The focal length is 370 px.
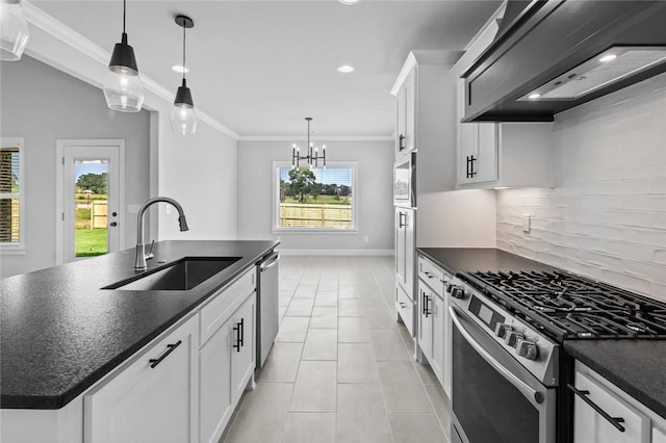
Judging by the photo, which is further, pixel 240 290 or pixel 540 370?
pixel 240 290

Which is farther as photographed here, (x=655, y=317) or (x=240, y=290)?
(x=240, y=290)

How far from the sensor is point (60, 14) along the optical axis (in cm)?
296

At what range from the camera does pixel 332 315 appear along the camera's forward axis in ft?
13.4

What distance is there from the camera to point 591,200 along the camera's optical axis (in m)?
1.89

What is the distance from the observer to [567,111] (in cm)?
208

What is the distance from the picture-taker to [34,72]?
200 inches

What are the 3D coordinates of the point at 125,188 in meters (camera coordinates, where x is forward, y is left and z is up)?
(5.10, 2.86, 0.45)

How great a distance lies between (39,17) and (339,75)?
110 inches

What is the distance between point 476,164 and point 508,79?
3.34 feet

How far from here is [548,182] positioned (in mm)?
2232

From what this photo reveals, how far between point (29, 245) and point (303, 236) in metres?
4.93

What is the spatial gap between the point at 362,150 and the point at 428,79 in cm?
551

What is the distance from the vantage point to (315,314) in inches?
163

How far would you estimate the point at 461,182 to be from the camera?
113 inches

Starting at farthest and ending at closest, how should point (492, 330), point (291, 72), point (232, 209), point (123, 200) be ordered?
point (232, 209)
point (123, 200)
point (291, 72)
point (492, 330)

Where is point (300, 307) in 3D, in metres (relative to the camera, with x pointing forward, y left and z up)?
(4.42, 0.39, -1.03)

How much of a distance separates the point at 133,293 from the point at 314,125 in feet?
20.4

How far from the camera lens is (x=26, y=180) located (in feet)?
16.9

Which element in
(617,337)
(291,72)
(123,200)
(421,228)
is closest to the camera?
(617,337)

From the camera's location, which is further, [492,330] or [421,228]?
[421,228]

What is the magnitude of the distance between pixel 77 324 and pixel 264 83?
13.5 feet

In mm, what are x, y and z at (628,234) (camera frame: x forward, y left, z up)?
(1640, -1308, -58)
